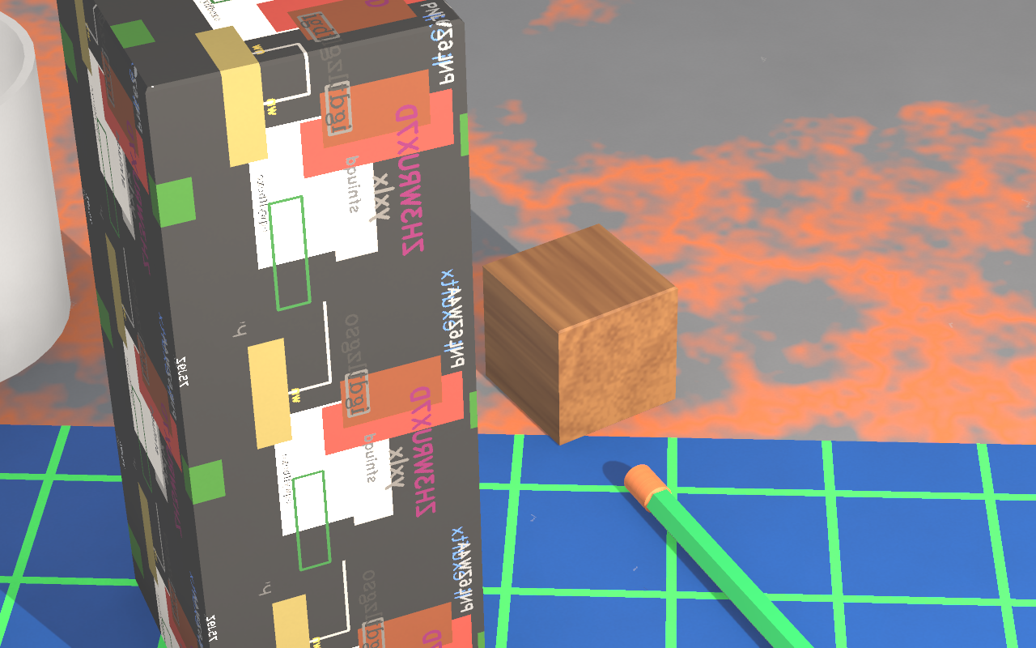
Say the depth of the block located at x=580, y=333. A rough figure will do.
=> ~71 cm
Looking at this photo, what's the depth of the spot at pixel x=395, y=595? A rough figure will do.
=> ~61 cm
If I'm looking through this camera, how far away is the spot at pixel x=185, y=116? A rough figure will do.
=> ~52 cm
Which is closer to the camera if you compare the spot at pixel x=35, y=217 and the spot at pixel x=475, y=19?
=> The spot at pixel x=35, y=217
